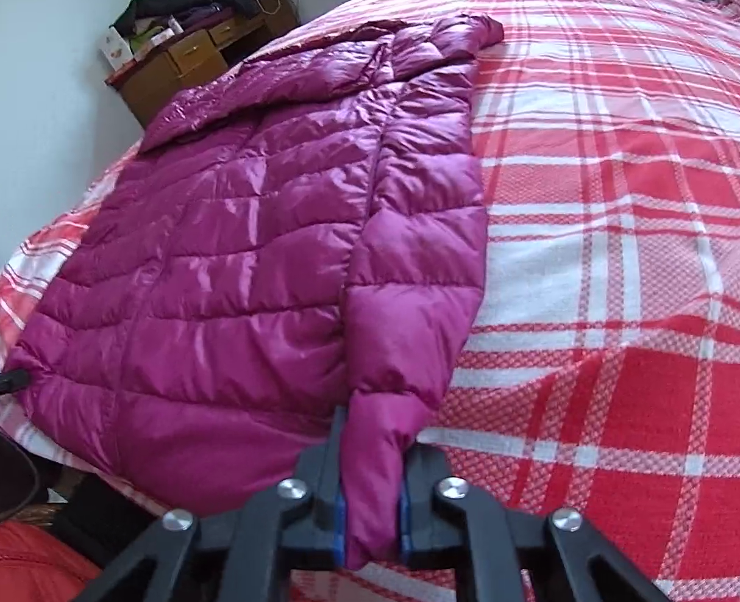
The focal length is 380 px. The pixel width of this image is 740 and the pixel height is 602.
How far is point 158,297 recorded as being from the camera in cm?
20.0

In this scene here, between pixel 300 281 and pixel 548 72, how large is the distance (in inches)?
10.98

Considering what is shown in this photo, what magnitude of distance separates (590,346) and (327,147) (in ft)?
0.611

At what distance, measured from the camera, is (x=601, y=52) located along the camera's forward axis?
0.262m

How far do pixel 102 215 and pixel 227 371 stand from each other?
12.93 inches

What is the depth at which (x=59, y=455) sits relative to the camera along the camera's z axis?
7.73 inches

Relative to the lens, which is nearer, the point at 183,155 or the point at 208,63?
the point at 183,155

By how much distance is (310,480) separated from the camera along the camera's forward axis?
8.1 cm

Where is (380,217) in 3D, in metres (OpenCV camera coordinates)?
(0.004, -0.037, 0.163)

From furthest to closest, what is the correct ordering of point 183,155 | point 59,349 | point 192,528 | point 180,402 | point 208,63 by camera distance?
point 208,63
point 183,155
point 59,349
point 180,402
point 192,528

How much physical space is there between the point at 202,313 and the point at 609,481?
193mm

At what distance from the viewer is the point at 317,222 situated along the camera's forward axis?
0.605 feet

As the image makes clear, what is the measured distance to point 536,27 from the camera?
351 millimetres

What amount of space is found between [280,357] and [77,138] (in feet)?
6.937

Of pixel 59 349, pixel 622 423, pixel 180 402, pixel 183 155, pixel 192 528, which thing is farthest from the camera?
pixel 183 155

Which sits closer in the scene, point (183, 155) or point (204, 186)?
point (204, 186)

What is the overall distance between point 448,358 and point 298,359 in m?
0.059

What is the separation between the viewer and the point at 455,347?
5.08 inches

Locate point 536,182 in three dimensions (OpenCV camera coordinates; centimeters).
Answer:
(9.0, -6.5, 18.1)

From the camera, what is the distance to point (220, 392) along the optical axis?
149 millimetres

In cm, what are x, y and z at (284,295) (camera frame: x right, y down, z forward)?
(-3.8, -0.3, 16.5)

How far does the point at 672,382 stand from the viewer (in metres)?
0.097

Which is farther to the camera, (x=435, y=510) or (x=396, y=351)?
(x=396, y=351)
